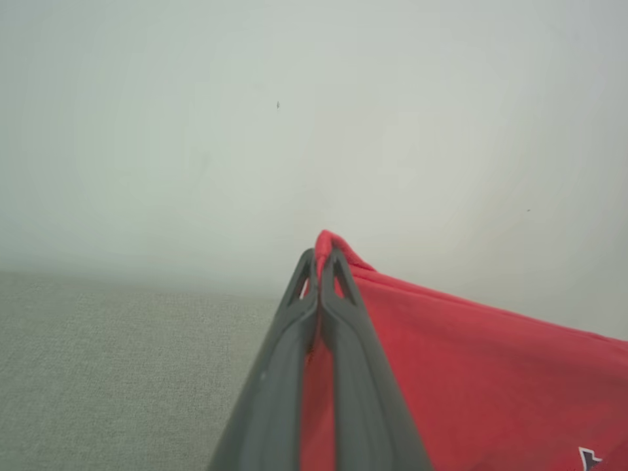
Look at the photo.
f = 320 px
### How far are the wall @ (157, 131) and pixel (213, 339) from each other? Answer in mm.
A string stretched from the wall @ (157, 131) to pixel (213, 339) would measure 304 millimeters.

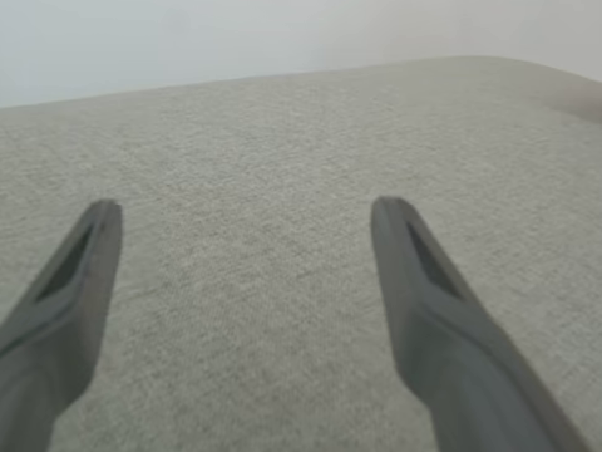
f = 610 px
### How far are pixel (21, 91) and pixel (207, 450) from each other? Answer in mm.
A string stretched from pixel (21, 91) to pixel (207, 450) would measure 395 millimeters.

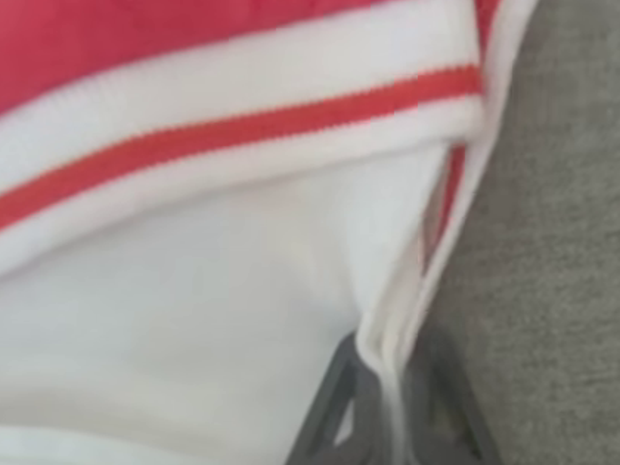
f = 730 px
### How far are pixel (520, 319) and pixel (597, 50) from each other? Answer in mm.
A string stretched from pixel (520, 319) to pixel (597, 50) would measure 38 millimeters.

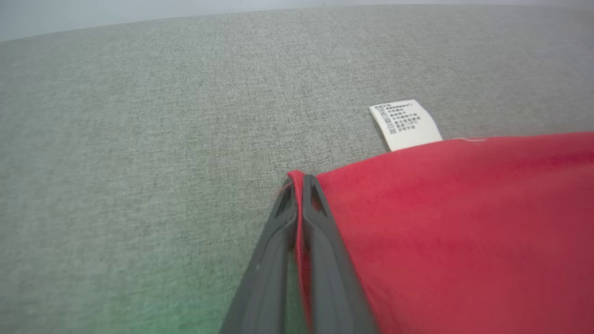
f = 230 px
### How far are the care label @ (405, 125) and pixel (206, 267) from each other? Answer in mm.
A string stretched from the care label @ (405, 125) to pixel (206, 267) would measure 111 millimeters.

